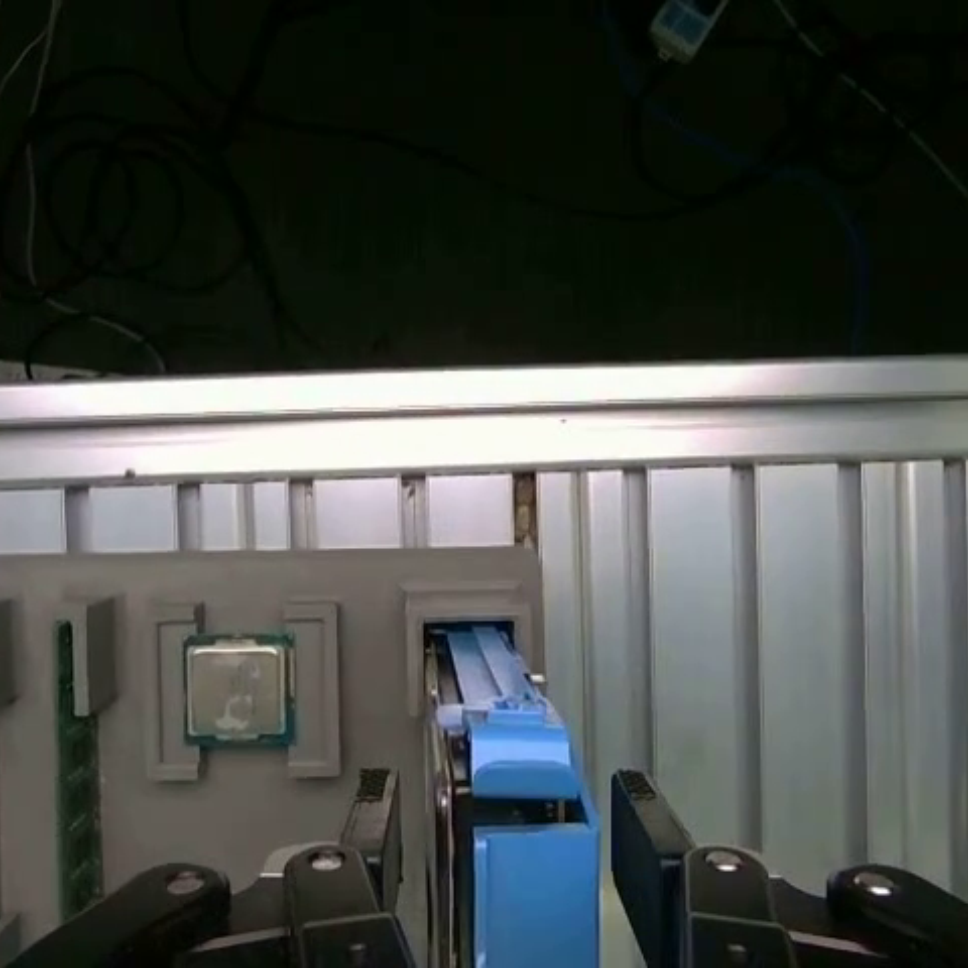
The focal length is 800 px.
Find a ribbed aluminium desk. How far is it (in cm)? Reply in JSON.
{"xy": [821, 646], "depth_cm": 28.8}
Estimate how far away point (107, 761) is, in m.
0.271
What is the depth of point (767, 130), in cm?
109.5
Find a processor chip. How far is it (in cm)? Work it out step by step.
Position in the image: (238, 692)
Endpoints: (184, 689), (291, 689)
Apparent span = 291 - 184 = 107 px
Physical span ≈ 3.5 cm
Depth = focal length * physical span / apparent span = 800 * 3.5 / 107 = 26.2 cm
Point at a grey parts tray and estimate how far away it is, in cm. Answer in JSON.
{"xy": [319, 581], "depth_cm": 27.3}
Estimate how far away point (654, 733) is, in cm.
28.5
